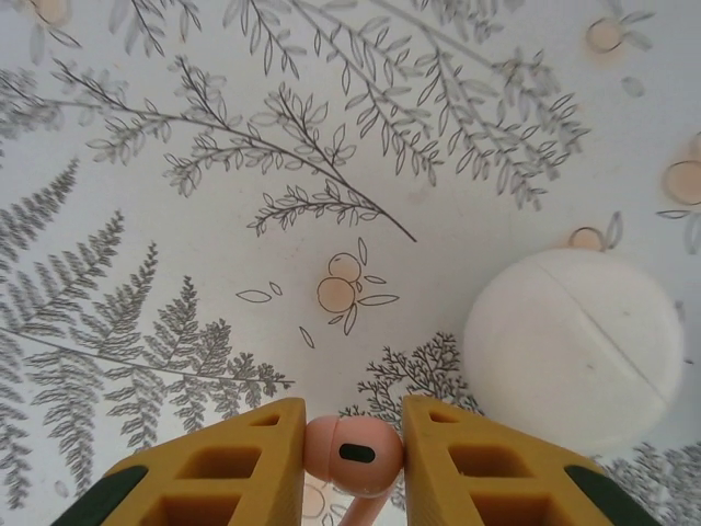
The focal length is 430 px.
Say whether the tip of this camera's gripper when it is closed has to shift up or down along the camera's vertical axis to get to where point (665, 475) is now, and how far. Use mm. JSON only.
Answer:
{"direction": "down", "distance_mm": 24}

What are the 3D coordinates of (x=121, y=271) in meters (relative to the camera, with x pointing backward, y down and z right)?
(-0.118, 0.003, -0.063)

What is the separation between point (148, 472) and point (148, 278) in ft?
0.22

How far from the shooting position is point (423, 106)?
0.11 meters

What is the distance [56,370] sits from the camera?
4.77 inches

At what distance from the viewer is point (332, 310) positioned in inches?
4.59

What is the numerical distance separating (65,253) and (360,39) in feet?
0.32

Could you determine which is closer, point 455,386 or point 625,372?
point 625,372

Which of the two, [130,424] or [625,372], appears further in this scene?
[130,424]

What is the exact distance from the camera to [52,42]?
113 mm

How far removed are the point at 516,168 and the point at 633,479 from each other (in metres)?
0.09

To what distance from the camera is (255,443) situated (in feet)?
0.23

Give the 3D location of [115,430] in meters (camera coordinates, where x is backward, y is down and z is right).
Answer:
(-0.122, 0.048, -0.067)

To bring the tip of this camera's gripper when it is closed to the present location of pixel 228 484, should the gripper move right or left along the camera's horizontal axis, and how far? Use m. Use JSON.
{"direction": "left", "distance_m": 0.018}

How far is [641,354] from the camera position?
95 mm

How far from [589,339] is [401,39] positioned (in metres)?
0.09

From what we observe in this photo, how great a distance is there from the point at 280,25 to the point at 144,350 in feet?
0.31

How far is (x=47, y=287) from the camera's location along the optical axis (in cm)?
11.9

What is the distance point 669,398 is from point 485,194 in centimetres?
6.3

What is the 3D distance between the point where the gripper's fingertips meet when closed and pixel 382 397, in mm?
26

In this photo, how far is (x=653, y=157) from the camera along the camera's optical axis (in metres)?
0.11

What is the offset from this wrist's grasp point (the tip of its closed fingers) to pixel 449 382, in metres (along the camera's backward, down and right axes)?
(-0.024, -0.001, 0.026)

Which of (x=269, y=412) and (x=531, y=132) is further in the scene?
(x=531, y=132)

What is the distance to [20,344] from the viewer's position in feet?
0.40

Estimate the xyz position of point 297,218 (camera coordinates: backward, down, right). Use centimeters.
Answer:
(-11.5, -1.2, -1.4)
